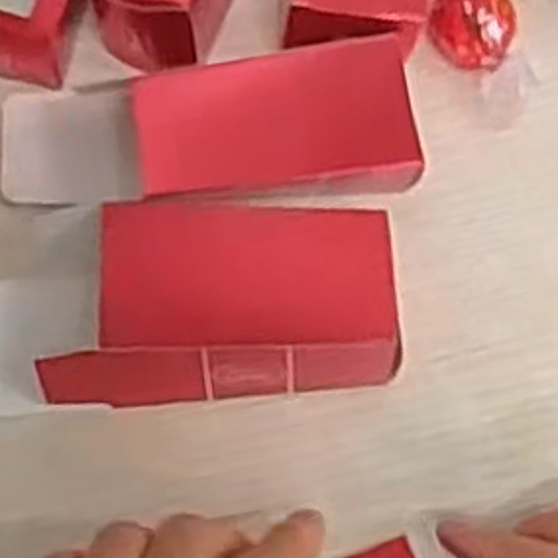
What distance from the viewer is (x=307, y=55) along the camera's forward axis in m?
0.410

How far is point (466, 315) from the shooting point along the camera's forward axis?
41.7cm

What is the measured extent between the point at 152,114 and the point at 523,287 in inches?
5.38

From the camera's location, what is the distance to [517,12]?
1.462 feet

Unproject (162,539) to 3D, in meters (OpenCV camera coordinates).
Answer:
(-0.032, 0.070, 0.339)

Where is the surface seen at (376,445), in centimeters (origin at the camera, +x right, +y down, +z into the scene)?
(3.1, 5.3, 40.0)

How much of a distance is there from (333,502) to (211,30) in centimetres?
17.1

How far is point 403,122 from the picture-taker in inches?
15.99

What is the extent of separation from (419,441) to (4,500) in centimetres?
13.2

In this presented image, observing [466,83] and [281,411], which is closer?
[281,411]

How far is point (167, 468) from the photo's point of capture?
394 mm

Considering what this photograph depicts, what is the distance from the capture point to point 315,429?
400mm

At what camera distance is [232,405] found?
40.0 centimetres

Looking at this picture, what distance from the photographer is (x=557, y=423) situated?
1.328 ft

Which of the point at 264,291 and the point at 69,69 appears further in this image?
the point at 69,69

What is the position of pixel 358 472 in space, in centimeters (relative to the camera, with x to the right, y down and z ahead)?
(2.5, 6.1, 39.6)

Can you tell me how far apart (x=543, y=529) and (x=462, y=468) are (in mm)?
41

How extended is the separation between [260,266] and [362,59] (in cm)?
8.0

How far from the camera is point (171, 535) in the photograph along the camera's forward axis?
0.338m

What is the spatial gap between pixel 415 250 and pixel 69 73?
0.452ft
